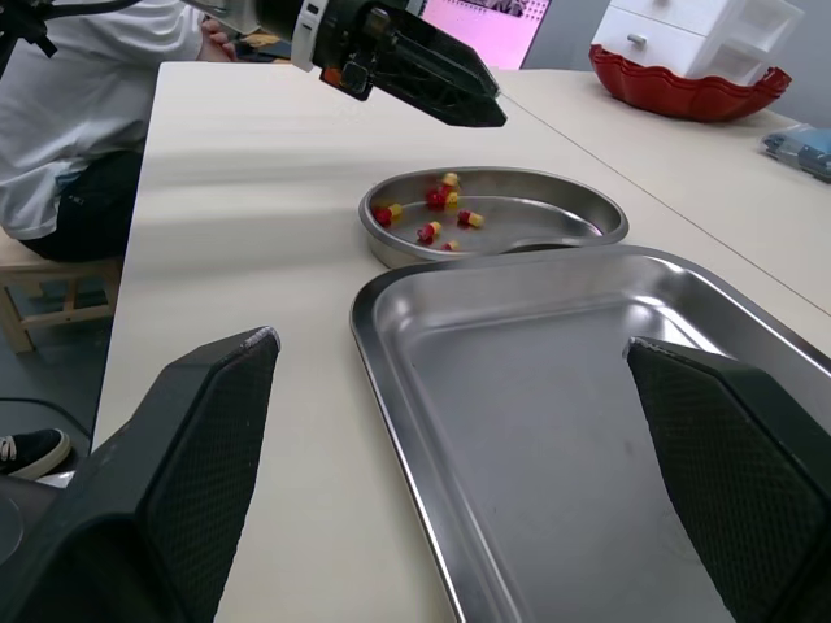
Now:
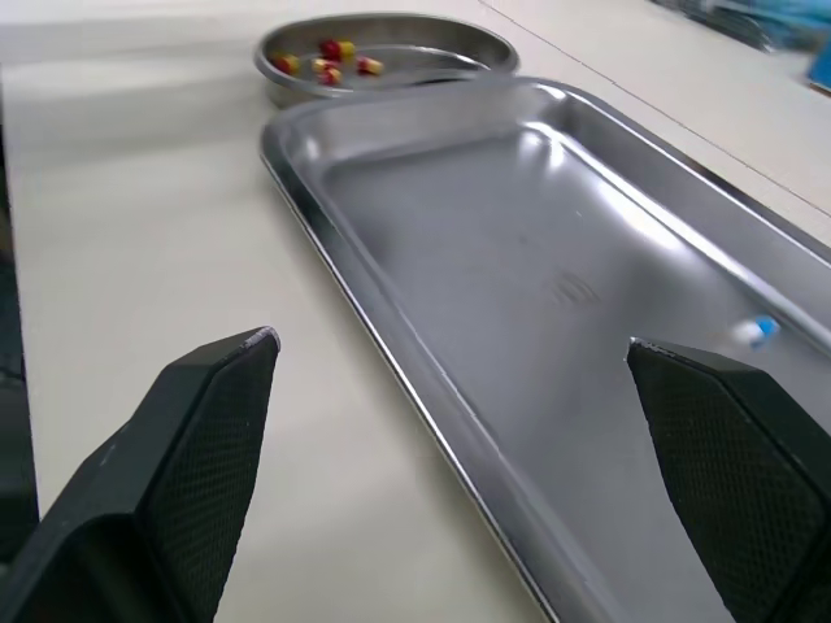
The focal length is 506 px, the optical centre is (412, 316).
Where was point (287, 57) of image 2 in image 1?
[392, 206]
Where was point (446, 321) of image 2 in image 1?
[528, 552]
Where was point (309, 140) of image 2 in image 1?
[400, 306]
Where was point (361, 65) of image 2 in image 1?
[462, 217]
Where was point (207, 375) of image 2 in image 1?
on the gripper
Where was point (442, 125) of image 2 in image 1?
[542, 293]
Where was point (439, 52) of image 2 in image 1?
[545, 206]
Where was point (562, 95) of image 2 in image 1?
[678, 269]
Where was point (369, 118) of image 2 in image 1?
[466, 285]
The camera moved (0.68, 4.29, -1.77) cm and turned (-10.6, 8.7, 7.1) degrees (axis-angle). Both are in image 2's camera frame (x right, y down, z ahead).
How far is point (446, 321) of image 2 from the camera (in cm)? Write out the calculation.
Same point in image 1: (528, 552)
Lens distortion: small
Without the rotation = (528, 552) rotated by (10.6, -8.7, -7.1) degrees = (465, 432)
Parallax in y = 432 - 321 = 111 px
Pixels from centre = 432 - 316 = 116 px
Depth = (focal length * move down - pixels from centre * move ahead) / parallax = (506 * 4.29 - 116 * (-1.77)) / 111 = (2170.74 - (-205.32)) / 111 = 2376.06 / 111 = 21.4 cm
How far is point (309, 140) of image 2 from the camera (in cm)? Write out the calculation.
Same point in image 1: (400, 306)
Lens distortion: small
Without the rotation = (400, 306) rotated by (10.6, -8.7, -7.1) degrees = (314, 217)
Parallax in y = 217 - 140 = 77 px
Pixels from centre = 217 - 316 = -99 px
Depth = (focal length * move down - pixels from centre * move ahead) / parallax = (506 * 4.29 - (-99) * (-1.77)) / 77 = (2170.74 - 175.23) / 77 = 1995.51 / 77 = 25.9 cm
